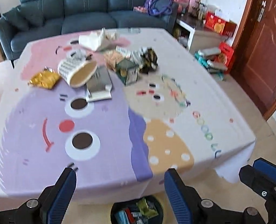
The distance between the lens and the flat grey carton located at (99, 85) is 39.7 cm.
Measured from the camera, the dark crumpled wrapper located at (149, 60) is 45.9 cm away.
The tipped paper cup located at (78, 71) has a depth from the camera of 37.2 cm.
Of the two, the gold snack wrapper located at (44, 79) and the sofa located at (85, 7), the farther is the sofa.
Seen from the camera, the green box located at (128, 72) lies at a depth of 41.3 cm.
